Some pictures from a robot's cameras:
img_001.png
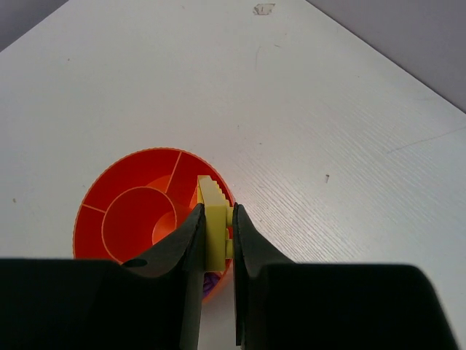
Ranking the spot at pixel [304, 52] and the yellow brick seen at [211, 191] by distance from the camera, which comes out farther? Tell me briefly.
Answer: Probably the spot at pixel [304, 52].
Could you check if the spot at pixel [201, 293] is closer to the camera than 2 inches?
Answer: nope
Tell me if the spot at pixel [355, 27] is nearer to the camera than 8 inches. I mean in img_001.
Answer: nope
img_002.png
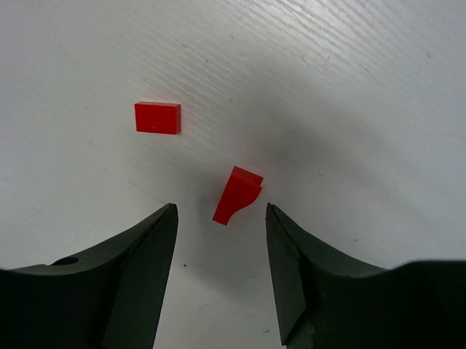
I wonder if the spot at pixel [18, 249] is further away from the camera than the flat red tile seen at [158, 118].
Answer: yep
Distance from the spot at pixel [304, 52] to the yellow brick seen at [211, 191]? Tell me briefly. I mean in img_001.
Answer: I'd say 12.1 inches.
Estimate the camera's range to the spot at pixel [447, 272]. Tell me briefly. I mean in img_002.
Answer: 1.3 inches or so.
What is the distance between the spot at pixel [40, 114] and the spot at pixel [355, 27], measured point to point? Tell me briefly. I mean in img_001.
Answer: About 18.2 inches apart.
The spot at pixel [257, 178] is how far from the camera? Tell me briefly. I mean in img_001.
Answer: Looks like 13.4 inches.
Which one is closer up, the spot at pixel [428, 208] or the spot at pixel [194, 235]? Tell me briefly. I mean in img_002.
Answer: The spot at pixel [428, 208] is in front.
